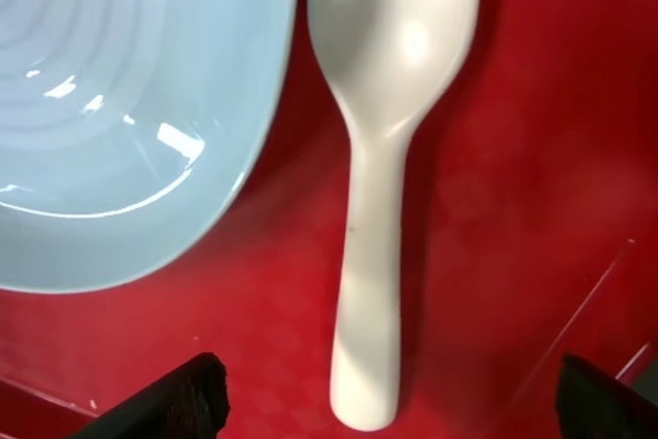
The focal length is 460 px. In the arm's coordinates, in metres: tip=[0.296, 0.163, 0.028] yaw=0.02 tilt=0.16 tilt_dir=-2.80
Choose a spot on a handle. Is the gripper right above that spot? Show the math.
Handle: at (369, 295)
Going straight down, the gripper lands at: (410, 273)
Error right in the image ≈ -0.010 m
Error up in the image ≈ -0.002 m
Image right, in the arm's axes = (cos(yaw), sin(yaw)) = (cos(0.02), sin(0.02)) = (1.000, 0.020)
Image up, in the arm's axes = (-sin(yaw), cos(yaw)) = (-0.020, 1.000)
Move = error right · image right + error up · image up = -0.010 · (1.000, 0.020) + (-0.002) · (-0.020, 1.000) = (-0.010, -0.002) m
Goal = tip + move = (0.296, 0.163) + (-0.010, -0.002) = (0.286, 0.161) m
Length of the move = √((-0.010)² + (-0.002)²) = 0.010 m
Lined up (within 0.02 m)? 0.010 < 0.02, so yes
